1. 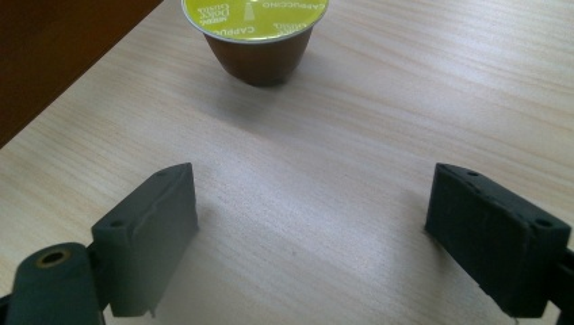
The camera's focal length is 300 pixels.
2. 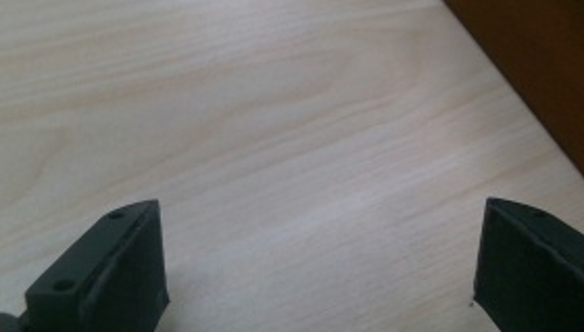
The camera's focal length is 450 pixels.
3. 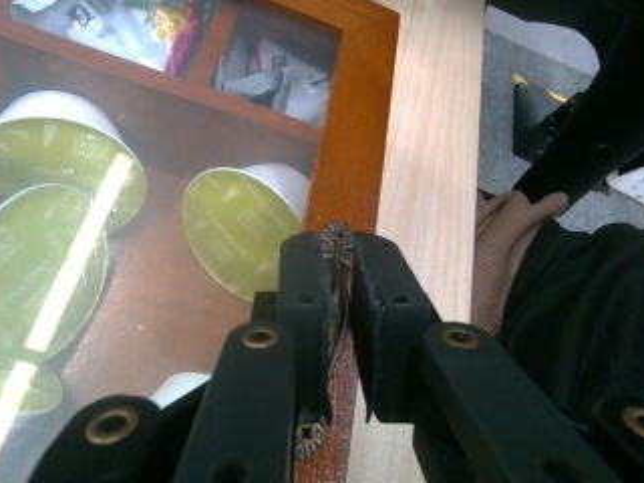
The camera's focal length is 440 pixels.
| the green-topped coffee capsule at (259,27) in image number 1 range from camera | 99 mm |
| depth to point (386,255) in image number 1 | 102 mm |
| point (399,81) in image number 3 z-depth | 257 mm |
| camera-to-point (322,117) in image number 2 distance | 148 mm |
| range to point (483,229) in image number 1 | 70 mm |
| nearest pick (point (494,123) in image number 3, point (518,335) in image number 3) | point (518,335) in image number 3 |
